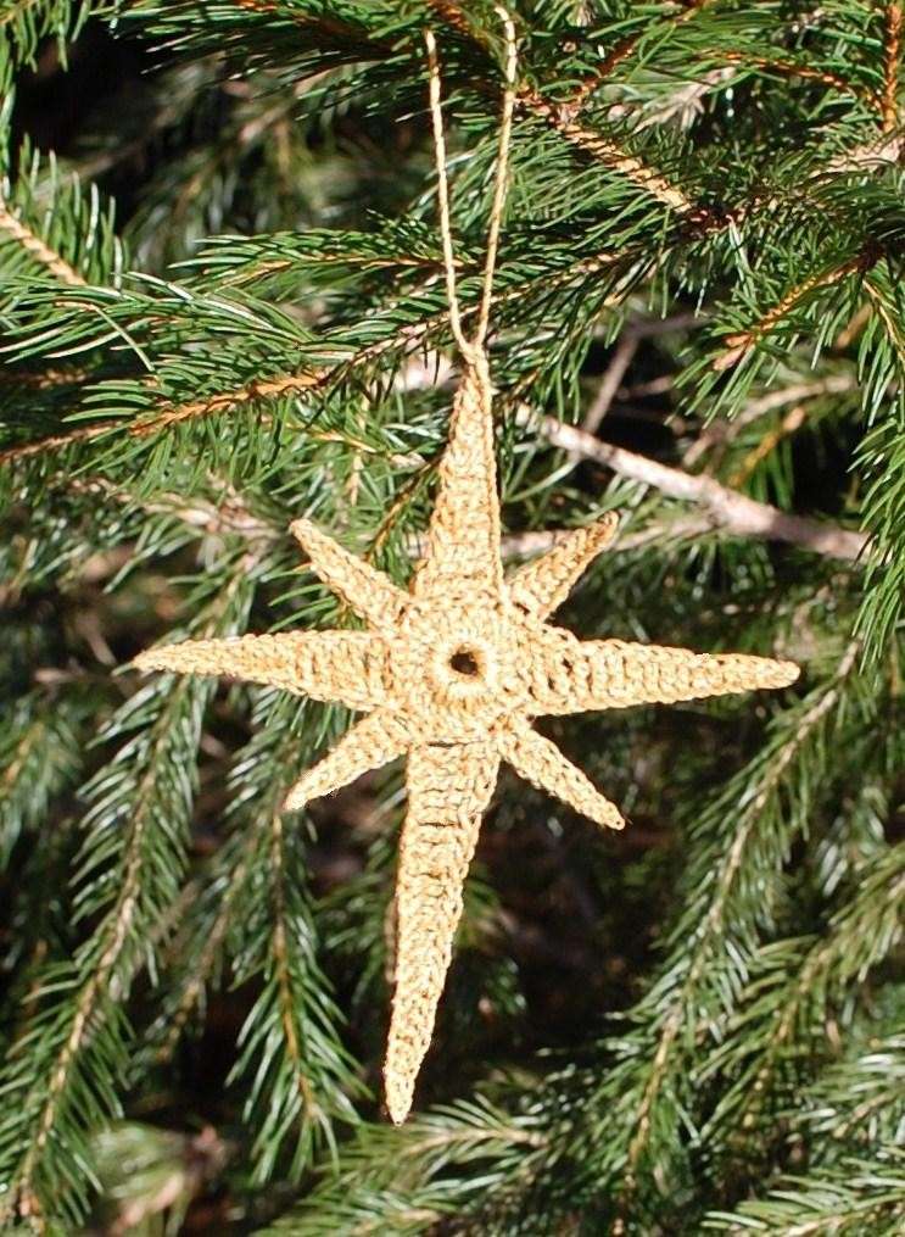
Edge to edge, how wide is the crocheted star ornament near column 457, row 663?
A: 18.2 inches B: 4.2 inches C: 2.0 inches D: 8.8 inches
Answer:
B
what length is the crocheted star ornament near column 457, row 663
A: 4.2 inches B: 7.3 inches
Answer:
B
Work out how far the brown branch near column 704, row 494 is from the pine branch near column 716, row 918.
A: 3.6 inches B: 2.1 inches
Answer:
A
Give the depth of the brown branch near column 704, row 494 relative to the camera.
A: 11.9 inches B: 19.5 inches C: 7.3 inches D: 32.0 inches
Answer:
B
